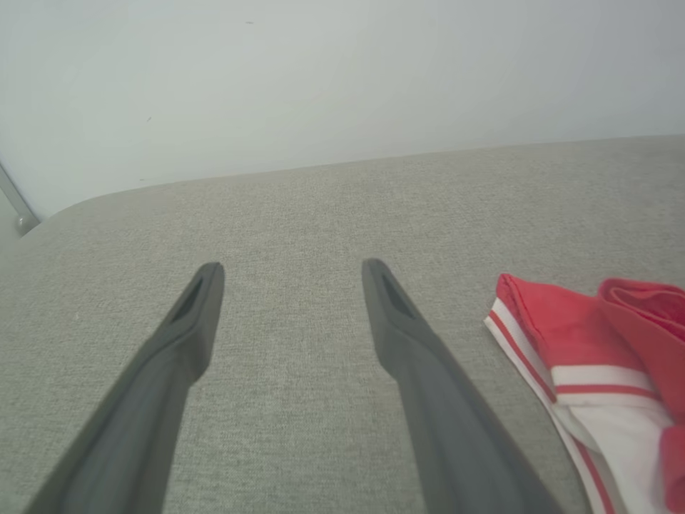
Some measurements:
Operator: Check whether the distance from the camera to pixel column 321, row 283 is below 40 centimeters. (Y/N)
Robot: Y
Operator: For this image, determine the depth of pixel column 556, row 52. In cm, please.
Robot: 53.5
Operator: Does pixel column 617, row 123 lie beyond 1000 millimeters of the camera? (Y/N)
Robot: N
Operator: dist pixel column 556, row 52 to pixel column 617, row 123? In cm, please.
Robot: 17.6
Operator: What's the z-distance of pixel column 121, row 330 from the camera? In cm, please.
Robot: 23.1
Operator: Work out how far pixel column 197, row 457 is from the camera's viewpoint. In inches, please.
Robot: 6.6
